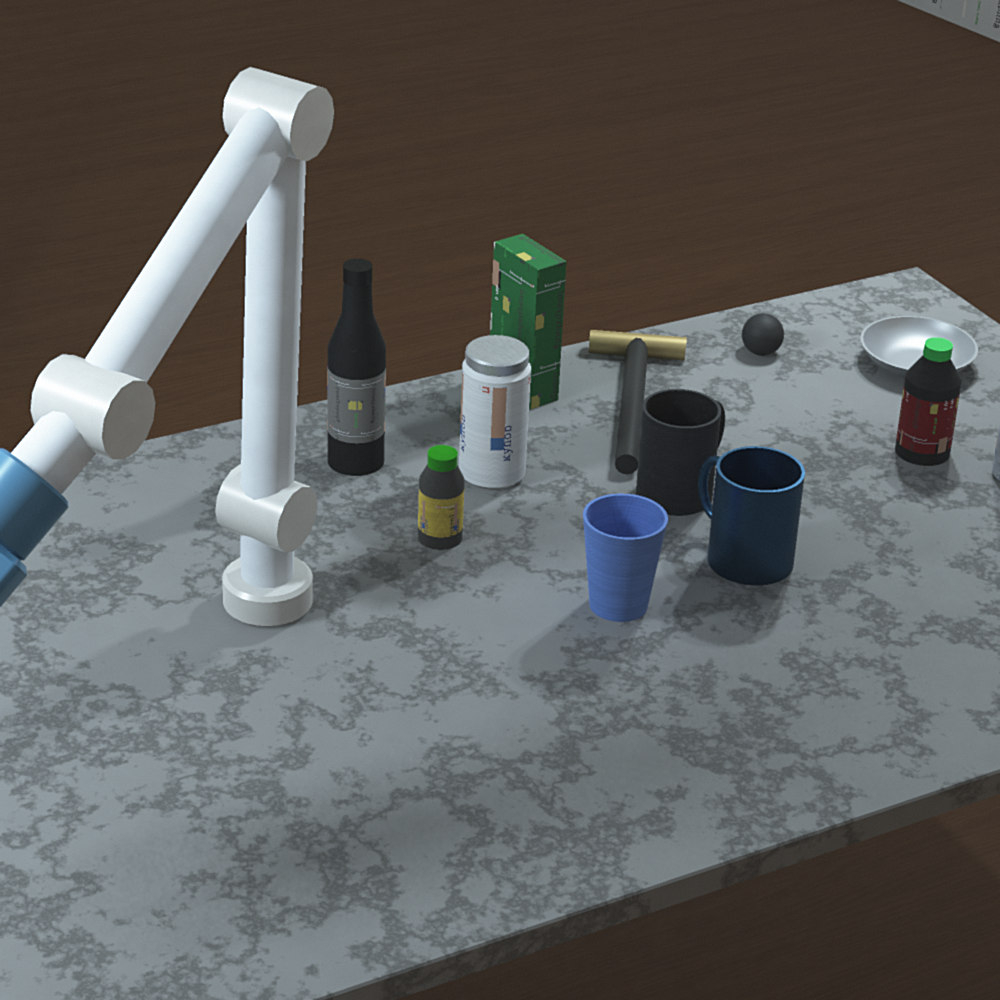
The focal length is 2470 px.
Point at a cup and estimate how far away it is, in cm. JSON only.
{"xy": [622, 553], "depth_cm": 232.4}
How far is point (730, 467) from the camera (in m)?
2.454
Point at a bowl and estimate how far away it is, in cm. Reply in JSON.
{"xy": [908, 338], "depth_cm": 287.3}
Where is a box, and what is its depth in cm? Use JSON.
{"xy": [531, 308], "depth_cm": 265.6}
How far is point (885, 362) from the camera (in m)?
2.781
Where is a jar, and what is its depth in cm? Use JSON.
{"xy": [494, 412], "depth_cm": 251.7}
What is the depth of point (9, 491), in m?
1.882
